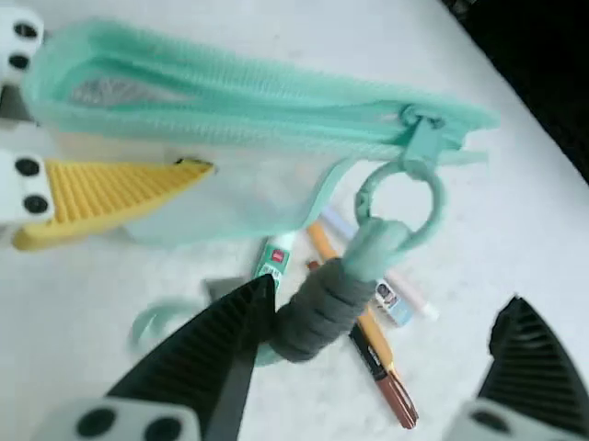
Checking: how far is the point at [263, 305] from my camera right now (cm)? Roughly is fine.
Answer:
In camera coordinates, the point at [263, 305] has a depth of 12 centimetres.
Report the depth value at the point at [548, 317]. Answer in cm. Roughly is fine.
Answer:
From the lens, the point at [548, 317] is about 37 centimetres away.
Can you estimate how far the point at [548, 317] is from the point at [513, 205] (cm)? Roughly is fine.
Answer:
Taking depth into account, the point at [513, 205] and the point at [548, 317] are 11 centimetres apart.
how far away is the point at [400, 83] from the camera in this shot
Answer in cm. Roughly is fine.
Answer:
The point at [400, 83] is at a depth of 41 centimetres.
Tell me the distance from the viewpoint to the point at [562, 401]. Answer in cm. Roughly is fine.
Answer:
The point at [562, 401] sits 8 centimetres from the camera.
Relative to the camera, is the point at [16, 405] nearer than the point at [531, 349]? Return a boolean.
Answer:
false
